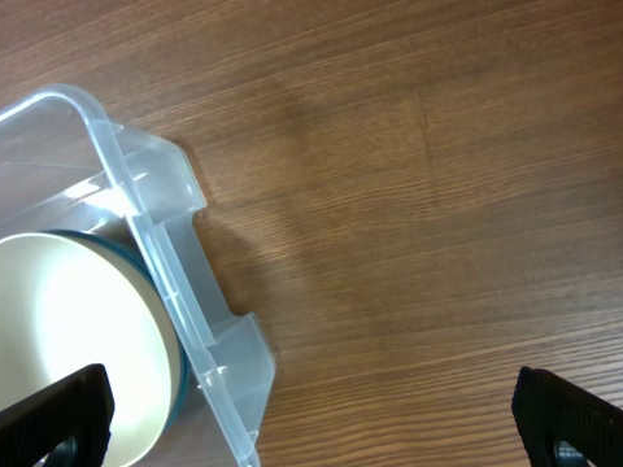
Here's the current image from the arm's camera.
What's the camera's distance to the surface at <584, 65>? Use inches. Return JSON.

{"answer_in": 12.4}

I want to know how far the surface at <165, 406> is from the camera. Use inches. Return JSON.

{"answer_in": 13.7}

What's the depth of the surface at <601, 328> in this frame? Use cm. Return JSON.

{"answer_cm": 33.6}

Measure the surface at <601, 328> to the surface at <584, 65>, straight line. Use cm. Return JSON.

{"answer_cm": 21.0}

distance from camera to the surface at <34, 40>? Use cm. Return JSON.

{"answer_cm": 38.2}

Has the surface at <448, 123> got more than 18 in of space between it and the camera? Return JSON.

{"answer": false}

